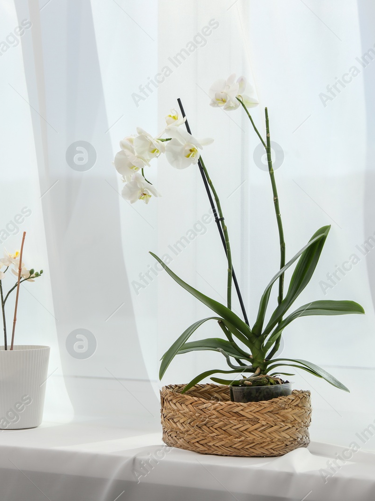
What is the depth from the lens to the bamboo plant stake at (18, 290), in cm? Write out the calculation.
Edge pixels: (24, 231), (10, 349)
Real size parallel to the image plane ≈ 26.1 cm
Apparent size = √((24 - 10)² + (349 - 231)²) = 119 px
Focal length ≈ 550 px
Depth = focal length × real size / apparent size = 550 × 26.1 / 119 = 120.6 cm
